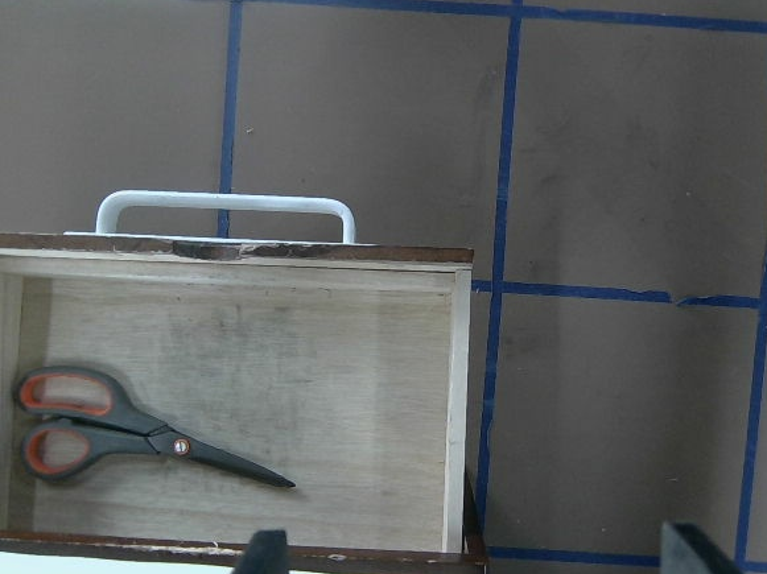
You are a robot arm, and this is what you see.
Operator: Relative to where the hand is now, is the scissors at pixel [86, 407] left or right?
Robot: left
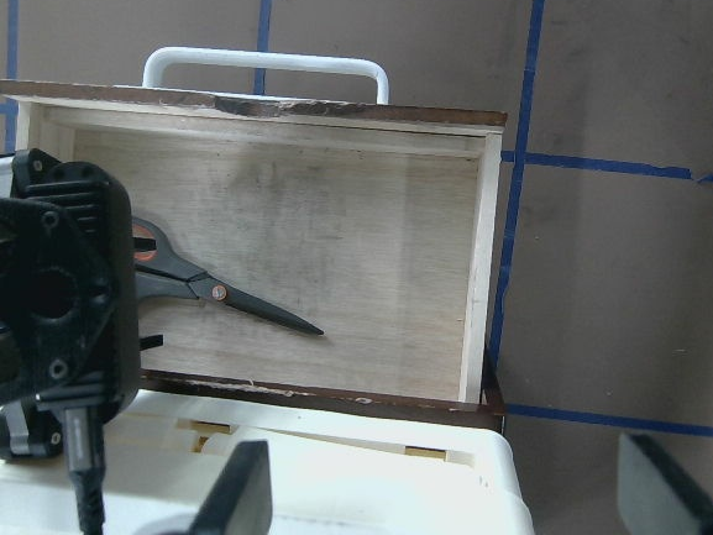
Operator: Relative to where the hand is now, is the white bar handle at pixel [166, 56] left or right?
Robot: left
